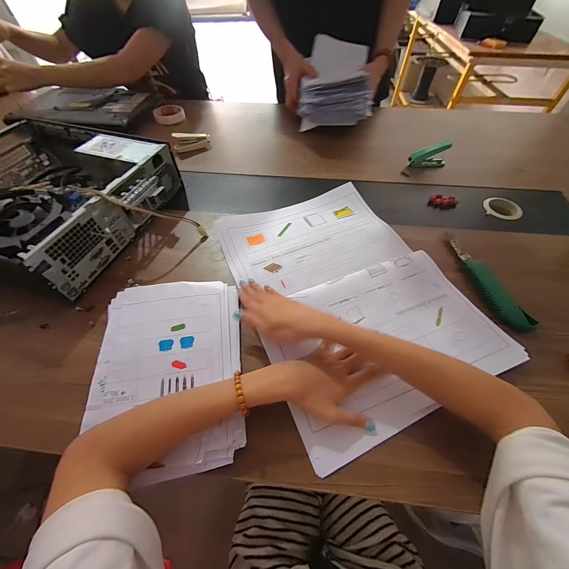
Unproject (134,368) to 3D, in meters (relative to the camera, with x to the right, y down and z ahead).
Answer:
(-0.193, 0.109, 0.325)

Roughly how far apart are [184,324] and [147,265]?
16.3 cm

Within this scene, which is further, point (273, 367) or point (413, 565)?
point (413, 565)

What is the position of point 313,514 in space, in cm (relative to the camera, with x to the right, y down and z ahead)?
(4.7, 37.9, 41.7)

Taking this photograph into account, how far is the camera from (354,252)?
17.64 inches

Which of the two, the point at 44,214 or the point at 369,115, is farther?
the point at 369,115

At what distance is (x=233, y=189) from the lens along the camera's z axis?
677 mm

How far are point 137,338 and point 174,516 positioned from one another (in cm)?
78.3

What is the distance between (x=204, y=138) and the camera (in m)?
0.669

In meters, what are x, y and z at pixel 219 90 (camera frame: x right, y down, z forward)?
(-0.451, -1.338, 1.739)

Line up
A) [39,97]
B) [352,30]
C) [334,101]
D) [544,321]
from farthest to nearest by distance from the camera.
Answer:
[39,97] → [352,30] → [334,101] → [544,321]

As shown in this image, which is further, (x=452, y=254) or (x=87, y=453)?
(x=452, y=254)

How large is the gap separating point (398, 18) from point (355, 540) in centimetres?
116.6

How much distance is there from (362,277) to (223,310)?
229 millimetres

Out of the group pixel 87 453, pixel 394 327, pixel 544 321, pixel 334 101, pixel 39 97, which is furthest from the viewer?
pixel 39 97

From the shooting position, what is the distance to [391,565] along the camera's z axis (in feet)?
1.182

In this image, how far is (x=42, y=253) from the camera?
0.341 m

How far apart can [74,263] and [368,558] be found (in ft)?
2.034

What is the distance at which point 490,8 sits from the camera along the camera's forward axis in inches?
47.51

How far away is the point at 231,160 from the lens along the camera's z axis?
685 millimetres

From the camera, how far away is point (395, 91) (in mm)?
2187

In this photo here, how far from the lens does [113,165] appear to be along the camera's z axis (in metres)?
0.486

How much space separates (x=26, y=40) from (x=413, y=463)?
4.474 ft
